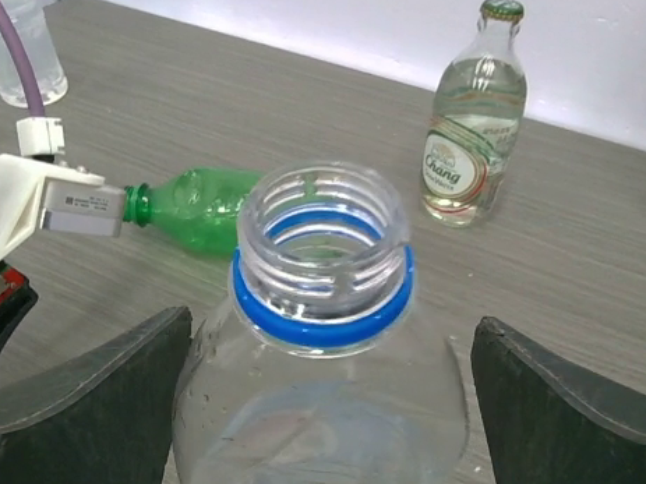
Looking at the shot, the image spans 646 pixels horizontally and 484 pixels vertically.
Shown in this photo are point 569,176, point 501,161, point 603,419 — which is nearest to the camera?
point 603,419

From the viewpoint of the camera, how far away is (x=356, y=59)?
0.690 metres

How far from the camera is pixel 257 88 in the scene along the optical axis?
0.610 metres

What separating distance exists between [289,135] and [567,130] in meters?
0.290

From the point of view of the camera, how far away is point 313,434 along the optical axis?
4.29 inches

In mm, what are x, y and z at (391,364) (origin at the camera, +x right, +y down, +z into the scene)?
(14, 25, 110)

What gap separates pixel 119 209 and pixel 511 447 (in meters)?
0.219

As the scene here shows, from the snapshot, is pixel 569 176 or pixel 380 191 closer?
pixel 380 191

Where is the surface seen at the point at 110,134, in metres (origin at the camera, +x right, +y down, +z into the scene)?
(-0.203, -0.102, 0.530)

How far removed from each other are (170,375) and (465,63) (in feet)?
1.039

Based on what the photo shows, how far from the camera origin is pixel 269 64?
2.156 feet

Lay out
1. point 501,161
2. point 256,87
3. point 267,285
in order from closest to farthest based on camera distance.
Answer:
1. point 267,285
2. point 501,161
3. point 256,87

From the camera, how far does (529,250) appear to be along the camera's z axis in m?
0.426

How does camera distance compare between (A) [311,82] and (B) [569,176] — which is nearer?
(B) [569,176]

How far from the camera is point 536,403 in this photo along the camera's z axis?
0.098 meters

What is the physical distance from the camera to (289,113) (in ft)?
1.873

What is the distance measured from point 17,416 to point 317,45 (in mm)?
688

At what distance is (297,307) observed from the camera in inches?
3.91

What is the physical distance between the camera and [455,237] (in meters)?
0.433

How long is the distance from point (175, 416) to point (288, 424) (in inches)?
1.25

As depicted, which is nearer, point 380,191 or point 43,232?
point 380,191

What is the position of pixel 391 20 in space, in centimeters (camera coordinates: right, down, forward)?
(8.0, -25.8, 64.0)

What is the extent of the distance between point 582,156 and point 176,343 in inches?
19.71
